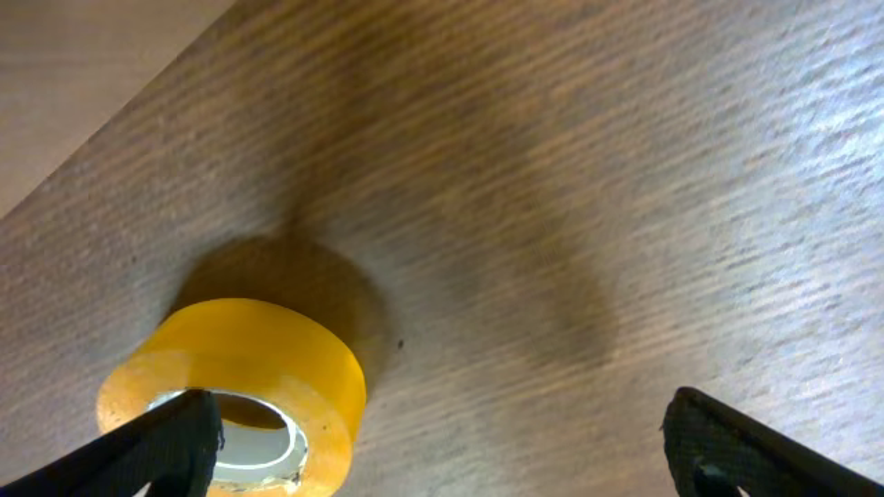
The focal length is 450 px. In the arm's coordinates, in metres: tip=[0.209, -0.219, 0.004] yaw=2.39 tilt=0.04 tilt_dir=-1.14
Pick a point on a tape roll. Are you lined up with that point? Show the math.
Tape roll: at (238, 347)
Going straight down, the gripper lands at: (442, 355)
Gap right in the image ≈ -0.042 m
Gap up in the image ≈ 0.013 m
Image right, in the arm's axes = (cos(yaw), sin(yaw)) = (cos(2.39), sin(2.39)) = (-0.731, 0.683)
Image up, in the arm's axes = (-sin(yaw), cos(yaw)) = (-0.683, -0.731)
Move = gap right * image right + gap up * image up = -0.042 * (-0.731, 0.683) + 0.013 * (-0.683, -0.731) = (0.022, -0.038) m
Goal = tip + move = (0.209, -0.219) + (0.022, -0.038) = (0.231, -0.257) m
Distance to move = sqrt(0.022^2 + (-0.038)^2) = 0.044 m
Lined up (within 0.02 m)? 0.044 >= 0.02, so no
